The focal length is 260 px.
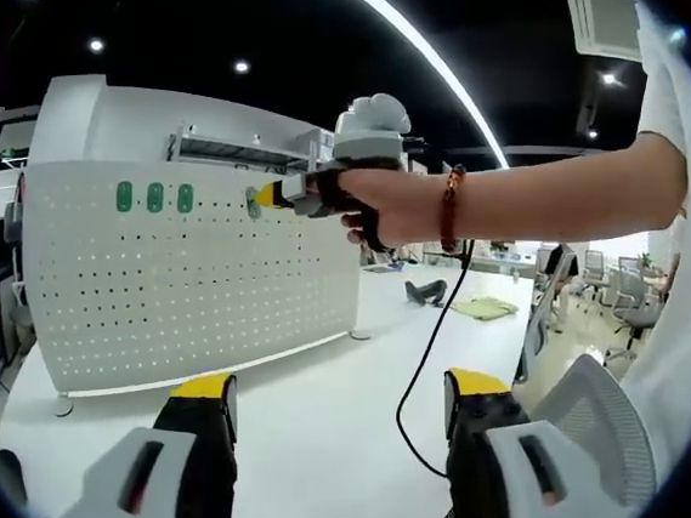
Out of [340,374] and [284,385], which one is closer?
[284,385]

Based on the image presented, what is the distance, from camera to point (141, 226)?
28.7 centimetres

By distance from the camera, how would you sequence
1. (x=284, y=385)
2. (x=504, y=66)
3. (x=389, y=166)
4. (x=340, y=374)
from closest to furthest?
(x=389, y=166) → (x=284, y=385) → (x=340, y=374) → (x=504, y=66)

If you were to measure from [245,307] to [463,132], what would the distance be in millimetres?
4907

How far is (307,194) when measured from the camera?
249mm

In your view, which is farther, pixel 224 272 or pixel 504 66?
pixel 504 66

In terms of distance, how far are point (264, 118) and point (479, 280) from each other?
2992 mm

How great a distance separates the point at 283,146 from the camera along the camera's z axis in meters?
3.067

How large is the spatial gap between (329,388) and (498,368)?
36.4 cm

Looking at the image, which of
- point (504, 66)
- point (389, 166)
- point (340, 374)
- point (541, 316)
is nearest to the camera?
point (389, 166)

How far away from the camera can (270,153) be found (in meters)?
2.454

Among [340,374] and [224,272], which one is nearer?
[224,272]

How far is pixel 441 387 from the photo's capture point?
0.405 m

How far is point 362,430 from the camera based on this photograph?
303 millimetres

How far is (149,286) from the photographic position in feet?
1.004

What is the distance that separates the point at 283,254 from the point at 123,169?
1.095 ft

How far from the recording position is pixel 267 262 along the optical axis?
1.522 feet

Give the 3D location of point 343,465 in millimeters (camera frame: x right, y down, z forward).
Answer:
(0, 247, 235)

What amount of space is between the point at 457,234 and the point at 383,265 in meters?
1.801

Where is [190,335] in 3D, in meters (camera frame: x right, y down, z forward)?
(-0.259, 0.130, 0.361)

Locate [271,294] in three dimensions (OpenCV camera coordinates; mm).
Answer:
(-142, 68, 478)

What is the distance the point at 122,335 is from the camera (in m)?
0.270

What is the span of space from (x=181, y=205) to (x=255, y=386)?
0.325 m
